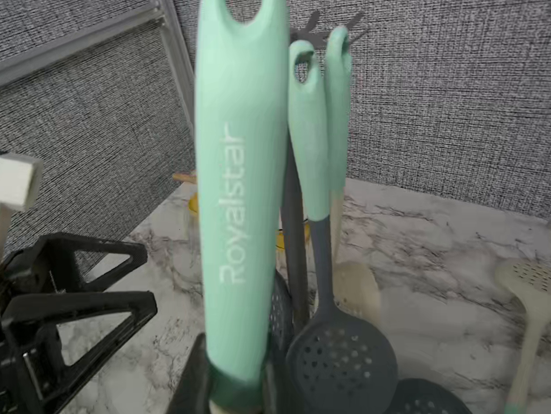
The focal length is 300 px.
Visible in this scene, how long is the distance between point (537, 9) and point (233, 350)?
0.570 m

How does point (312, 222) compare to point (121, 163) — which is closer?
point (312, 222)

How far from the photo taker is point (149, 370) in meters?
0.471

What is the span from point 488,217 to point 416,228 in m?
0.123

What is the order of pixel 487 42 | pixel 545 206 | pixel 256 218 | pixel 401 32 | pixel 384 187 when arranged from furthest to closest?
pixel 384 187 → pixel 545 206 → pixel 401 32 → pixel 487 42 → pixel 256 218

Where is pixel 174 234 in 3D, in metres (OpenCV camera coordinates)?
(-0.242, 0.058, 0.687)

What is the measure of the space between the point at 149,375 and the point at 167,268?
197mm

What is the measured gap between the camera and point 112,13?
60.1 centimetres

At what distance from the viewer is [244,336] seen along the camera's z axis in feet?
0.234

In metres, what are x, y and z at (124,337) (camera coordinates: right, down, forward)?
(-0.098, 0.077, 0.187)

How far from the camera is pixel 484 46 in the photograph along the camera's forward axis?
0.479 metres

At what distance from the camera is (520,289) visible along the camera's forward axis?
463 millimetres

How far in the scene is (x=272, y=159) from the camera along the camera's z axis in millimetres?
59

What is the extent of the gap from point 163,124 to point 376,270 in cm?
62.7

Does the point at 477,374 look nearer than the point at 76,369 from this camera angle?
No

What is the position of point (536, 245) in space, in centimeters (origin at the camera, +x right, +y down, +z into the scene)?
(41.5, 5.4, 55.3)

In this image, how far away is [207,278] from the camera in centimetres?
6.8

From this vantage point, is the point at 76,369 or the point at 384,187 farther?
the point at 384,187

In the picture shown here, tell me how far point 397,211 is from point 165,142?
613mm

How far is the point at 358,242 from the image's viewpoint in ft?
1.983

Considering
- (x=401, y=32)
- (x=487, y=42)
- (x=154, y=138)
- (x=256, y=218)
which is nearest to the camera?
(x=256, y=218)

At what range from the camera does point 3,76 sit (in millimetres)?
451

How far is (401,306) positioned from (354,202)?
0.770 ft
